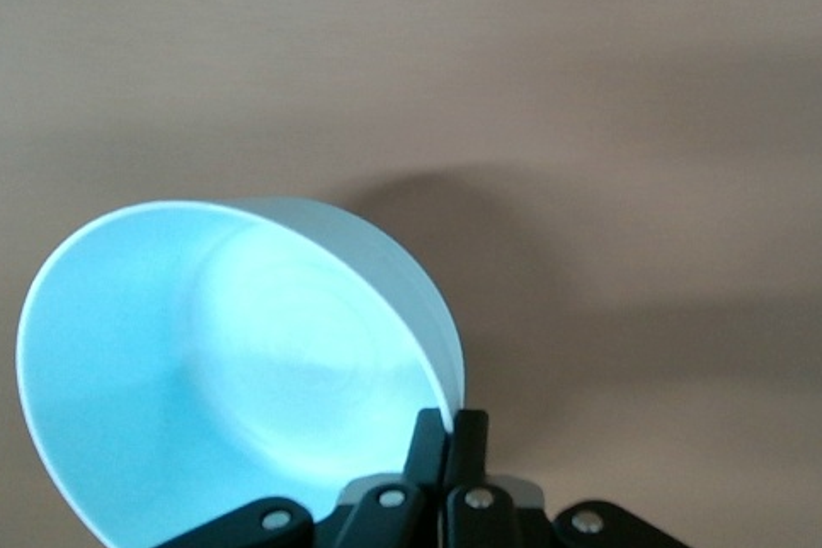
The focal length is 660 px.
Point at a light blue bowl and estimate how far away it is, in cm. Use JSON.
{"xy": [225, 353], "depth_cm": 20.2}
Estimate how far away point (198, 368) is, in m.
0.202
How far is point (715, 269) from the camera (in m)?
0.213
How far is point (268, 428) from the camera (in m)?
0.204
